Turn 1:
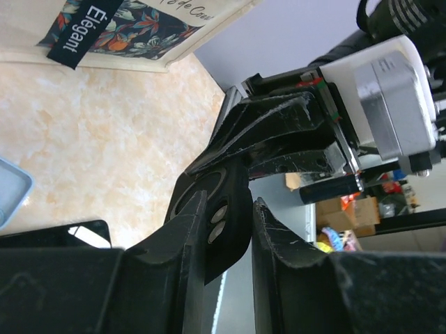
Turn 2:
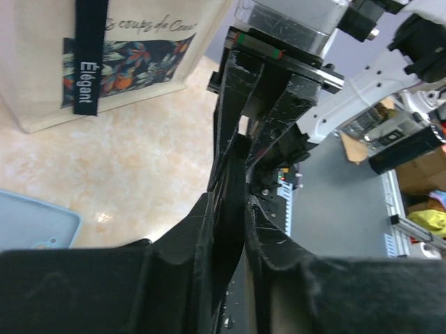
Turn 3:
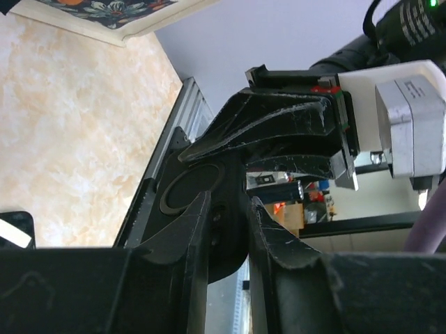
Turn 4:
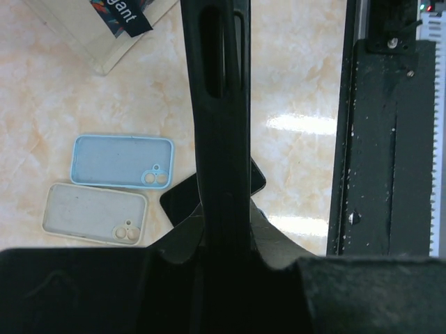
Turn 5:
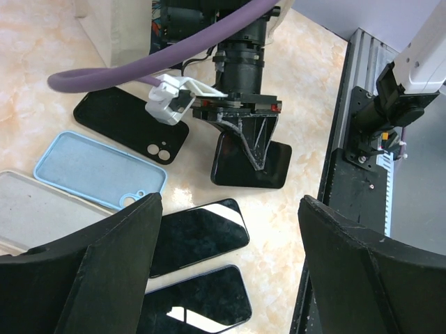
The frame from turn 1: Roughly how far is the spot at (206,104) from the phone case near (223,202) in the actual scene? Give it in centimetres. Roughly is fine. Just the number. 56
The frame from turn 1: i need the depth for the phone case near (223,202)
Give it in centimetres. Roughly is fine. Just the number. 16
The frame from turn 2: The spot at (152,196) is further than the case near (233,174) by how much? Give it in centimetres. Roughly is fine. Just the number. 29
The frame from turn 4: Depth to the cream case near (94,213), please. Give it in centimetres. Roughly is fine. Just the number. 40
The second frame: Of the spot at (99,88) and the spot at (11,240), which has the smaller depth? spot at (11,240)
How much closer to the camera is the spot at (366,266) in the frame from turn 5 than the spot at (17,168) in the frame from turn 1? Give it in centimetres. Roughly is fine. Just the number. 24
